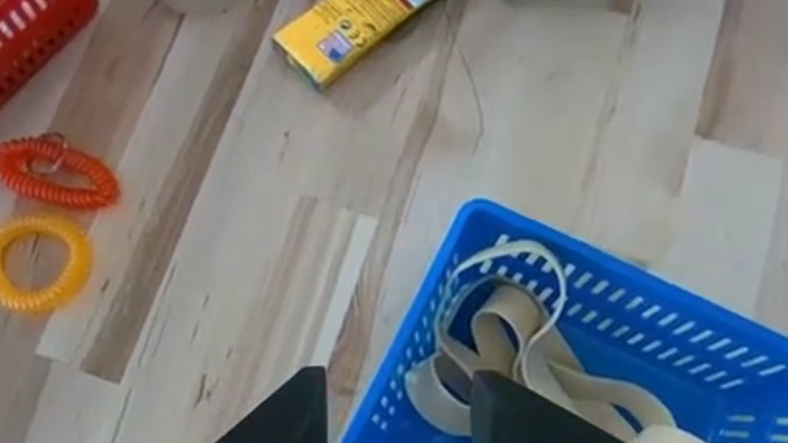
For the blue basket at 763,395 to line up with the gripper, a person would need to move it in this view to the left.
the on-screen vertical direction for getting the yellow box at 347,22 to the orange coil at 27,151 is down
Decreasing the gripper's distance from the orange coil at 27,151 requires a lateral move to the left.
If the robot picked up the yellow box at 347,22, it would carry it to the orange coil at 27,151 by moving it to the left in the frame.
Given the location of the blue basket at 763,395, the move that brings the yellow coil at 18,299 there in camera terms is 0.320 m right, 0.038 m down and 0.046 m back.
